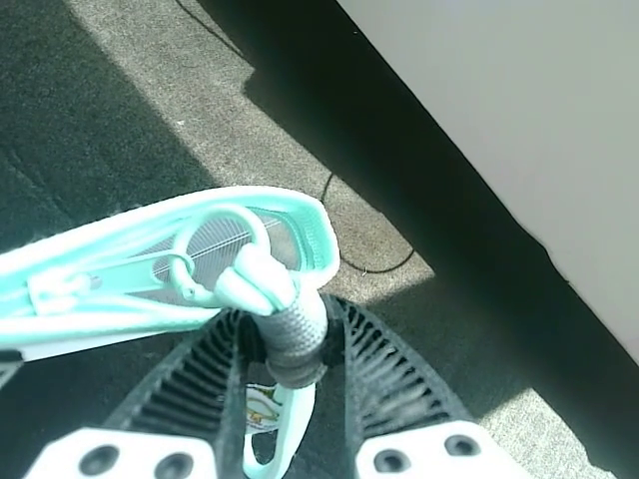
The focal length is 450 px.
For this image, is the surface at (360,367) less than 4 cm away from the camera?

nope

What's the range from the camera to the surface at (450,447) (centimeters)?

7.7 cm.

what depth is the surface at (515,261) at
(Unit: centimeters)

Roughly 44.3 cm from the viewpoint.

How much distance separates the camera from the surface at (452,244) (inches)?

The surface at (452,244) sits about 16.6 in away.

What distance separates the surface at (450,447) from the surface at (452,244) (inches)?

It comes to 14.1 in.

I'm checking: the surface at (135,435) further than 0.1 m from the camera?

nope

